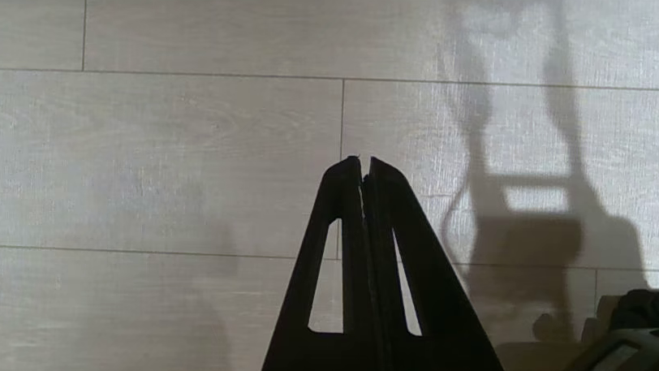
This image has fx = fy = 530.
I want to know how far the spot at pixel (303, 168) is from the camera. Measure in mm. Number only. 584
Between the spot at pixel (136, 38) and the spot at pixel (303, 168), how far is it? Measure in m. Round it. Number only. 0.23
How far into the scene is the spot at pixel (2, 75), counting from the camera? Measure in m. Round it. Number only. 0.58
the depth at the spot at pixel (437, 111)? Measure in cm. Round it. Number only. 58
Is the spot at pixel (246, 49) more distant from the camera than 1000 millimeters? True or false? false
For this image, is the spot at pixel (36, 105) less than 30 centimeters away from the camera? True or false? false
